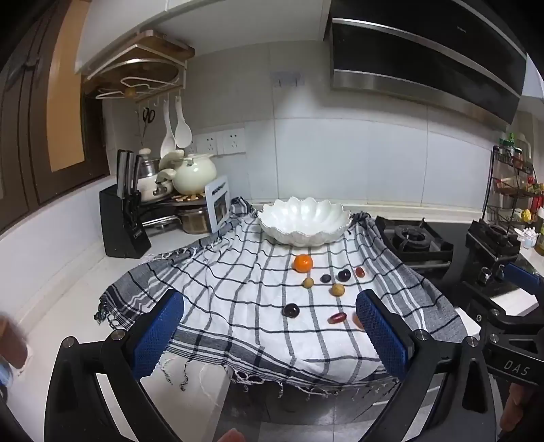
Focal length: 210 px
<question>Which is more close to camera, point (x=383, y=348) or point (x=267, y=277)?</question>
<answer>Point (x=383, y=348).</answer>
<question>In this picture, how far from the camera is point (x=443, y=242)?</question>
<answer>41.5 centimeters.</answer>
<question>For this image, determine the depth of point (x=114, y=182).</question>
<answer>62.6 centimeters.</answer>
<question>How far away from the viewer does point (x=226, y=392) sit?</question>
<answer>24.2 centimeters.</answer>
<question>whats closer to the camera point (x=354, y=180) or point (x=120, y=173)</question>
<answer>Point (x=120, y=173).</answer>
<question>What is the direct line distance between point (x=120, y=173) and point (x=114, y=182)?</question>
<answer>28.1 centimeters.</answer>
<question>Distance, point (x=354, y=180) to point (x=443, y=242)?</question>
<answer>39.3 centimeters.</answer>
